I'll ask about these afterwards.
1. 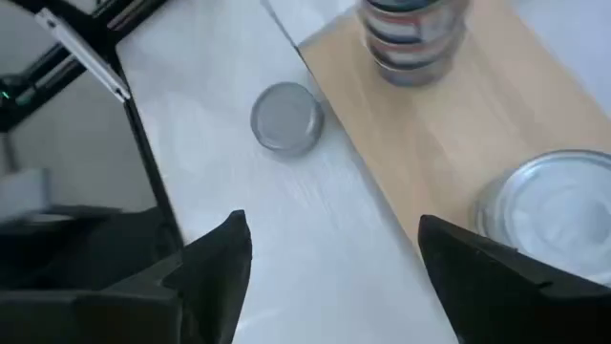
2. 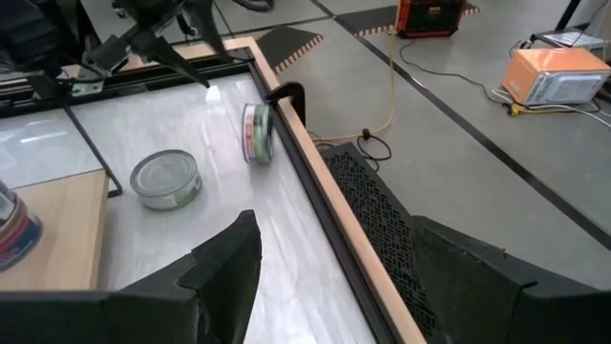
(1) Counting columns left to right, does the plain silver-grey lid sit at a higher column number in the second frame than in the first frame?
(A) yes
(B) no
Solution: B
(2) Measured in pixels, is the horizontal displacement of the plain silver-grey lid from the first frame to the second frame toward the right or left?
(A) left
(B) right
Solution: A
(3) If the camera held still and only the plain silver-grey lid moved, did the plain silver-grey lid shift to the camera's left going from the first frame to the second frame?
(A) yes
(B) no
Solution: A
